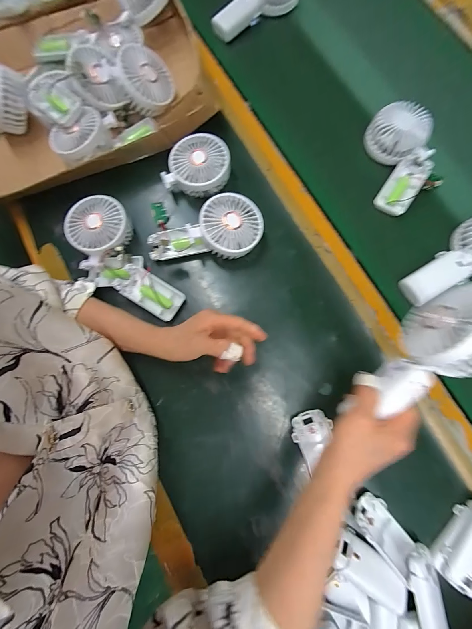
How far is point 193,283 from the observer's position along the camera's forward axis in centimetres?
42.0

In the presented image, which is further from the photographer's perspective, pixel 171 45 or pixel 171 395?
pixel 171 45

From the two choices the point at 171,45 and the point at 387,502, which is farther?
the point at 171,45

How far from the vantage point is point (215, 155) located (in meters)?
0.41

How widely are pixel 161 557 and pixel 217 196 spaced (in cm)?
49.1

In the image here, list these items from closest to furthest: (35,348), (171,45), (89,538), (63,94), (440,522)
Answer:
(89,538), (35,348), (440,522), (63,94), (171,45)

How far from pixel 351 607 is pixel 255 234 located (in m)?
0.46

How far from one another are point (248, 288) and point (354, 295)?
15.4 centimetres

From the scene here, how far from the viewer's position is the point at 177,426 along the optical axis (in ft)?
1.25

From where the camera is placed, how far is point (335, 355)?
38.5cm

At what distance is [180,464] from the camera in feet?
1.22

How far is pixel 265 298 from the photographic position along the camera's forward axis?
0.41 m

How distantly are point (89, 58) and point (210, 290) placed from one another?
1.311 feet

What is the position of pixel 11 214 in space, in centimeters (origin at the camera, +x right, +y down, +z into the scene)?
(-36.3, -16.2, 45.1)

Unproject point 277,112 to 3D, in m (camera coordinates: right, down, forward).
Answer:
(0.076, -0.368, 0.508)

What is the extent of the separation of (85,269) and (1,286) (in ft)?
0.65

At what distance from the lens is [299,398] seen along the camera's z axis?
380 mm

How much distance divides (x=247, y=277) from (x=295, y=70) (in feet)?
1.29

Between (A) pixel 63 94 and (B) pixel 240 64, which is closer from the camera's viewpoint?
(A) pixel 63 94

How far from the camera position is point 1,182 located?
508 mm

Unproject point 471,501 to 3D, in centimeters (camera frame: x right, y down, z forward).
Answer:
(29.2, 23.2, 34.6)

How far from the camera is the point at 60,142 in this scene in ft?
1.41

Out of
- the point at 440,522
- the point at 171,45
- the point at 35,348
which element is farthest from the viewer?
the point at 171,45
